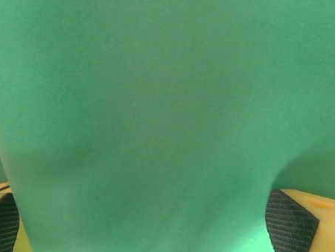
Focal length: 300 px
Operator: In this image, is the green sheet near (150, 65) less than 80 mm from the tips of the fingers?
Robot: yes
